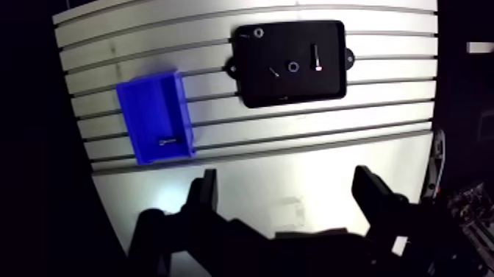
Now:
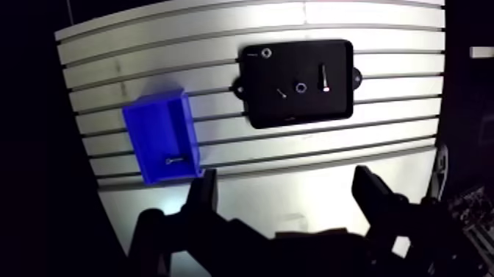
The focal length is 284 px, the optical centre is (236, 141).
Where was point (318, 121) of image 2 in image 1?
[311, 101]
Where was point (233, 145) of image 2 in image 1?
[226, 126]
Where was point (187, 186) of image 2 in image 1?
[181, 167]
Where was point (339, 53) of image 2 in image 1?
[331, 33]
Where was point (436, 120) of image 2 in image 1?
[431, 104]
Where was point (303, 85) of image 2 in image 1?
[295, 64]
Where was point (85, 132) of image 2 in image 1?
[80, 114]
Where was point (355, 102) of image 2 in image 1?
[348, 83]
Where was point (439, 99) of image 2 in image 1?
[434, 81]
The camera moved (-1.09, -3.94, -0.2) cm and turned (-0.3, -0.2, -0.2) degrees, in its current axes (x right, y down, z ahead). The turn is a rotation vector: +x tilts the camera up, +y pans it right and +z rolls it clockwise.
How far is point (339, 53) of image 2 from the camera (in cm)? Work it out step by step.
In image 1: (331, 33)
Lens distortion: too large to triangulate
Depth by eye ≈ 47.0 cm
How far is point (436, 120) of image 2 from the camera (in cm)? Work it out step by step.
In image 1: (431, 104)
Lens distortion: too large to triangulate
Depth by eye ≈ 53.6 cm
